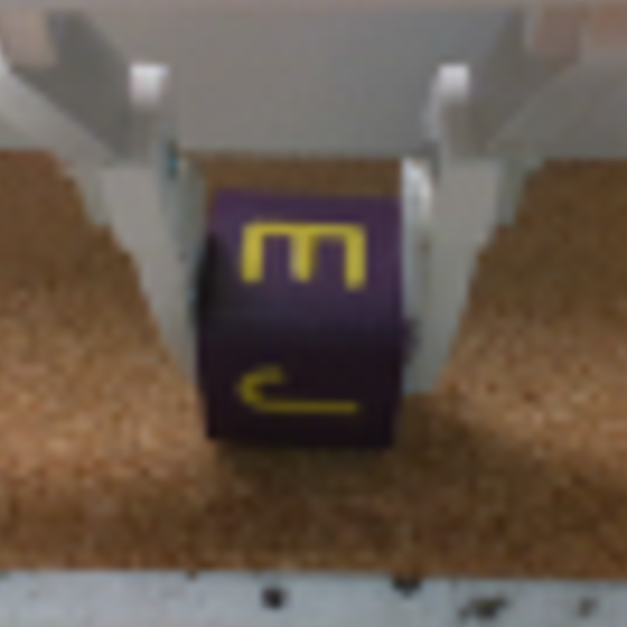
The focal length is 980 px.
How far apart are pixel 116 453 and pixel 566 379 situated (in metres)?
0.103

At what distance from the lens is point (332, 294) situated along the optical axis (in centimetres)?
17.4

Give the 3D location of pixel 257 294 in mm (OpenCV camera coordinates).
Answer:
(-10, -3, 174)

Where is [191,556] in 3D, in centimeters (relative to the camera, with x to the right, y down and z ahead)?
(-2.0, 4.1, 16.4)

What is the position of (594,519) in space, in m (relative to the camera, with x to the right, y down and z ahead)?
(0.050, 0.037, 0.173)

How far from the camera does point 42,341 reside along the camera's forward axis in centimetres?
24.4

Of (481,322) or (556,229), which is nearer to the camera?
(481,322)

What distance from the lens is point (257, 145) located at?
0.440 m

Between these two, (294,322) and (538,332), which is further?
(538,332)

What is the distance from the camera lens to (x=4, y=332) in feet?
0.818

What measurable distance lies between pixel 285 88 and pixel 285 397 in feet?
0.879

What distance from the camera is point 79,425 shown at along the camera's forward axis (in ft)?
0.669

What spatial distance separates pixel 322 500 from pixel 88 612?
4.4cm

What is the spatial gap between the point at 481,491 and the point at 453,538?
0.016 metres

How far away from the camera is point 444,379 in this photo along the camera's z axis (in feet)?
0.740

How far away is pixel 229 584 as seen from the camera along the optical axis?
0.534ft

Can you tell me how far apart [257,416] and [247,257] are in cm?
3.5

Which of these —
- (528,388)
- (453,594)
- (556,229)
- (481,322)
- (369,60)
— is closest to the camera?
(453,594)

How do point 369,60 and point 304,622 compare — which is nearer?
point 304,622

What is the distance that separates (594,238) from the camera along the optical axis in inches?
12.92

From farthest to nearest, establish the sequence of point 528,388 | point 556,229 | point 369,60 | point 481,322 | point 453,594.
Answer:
point 369,60, point 556,229, point 481,322, point 528,388, point 453,594

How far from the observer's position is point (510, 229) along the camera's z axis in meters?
0.336

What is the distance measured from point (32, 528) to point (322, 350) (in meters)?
0.058
